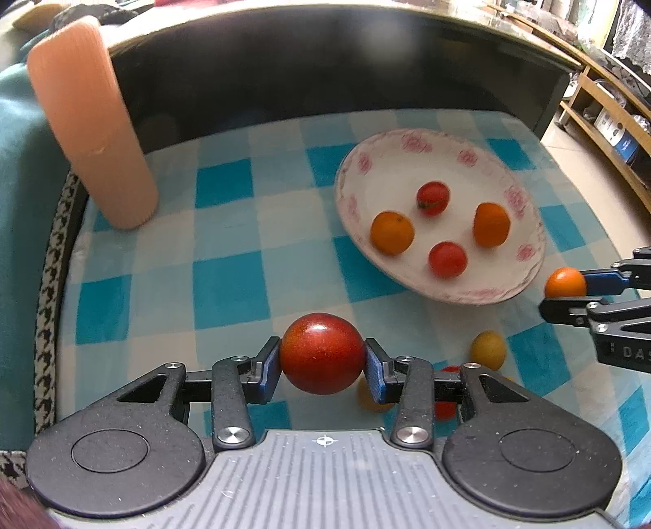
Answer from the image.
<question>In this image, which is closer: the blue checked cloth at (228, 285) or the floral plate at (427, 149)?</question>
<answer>the blue checked cloth</answer>
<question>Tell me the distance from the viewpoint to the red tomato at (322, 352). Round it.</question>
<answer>12 centimeters</answer>
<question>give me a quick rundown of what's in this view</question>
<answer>A gripper in the foreground is holding a shiny red tomato over a table with a blue and white checked cloth. A floral-rimmed plate on the cloth has small red and orange tomatoes on it, and more are loose nearby. A second gripper at the right edge has a small orange one at its tips, and a peach-colored cylindrical object is at the upper left.</answer>
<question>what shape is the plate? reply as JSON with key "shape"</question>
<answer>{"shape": "round"}</answer>
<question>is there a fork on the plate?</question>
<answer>No, no fork there</answer>
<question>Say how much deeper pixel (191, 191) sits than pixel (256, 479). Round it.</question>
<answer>21 centimeters</answer>
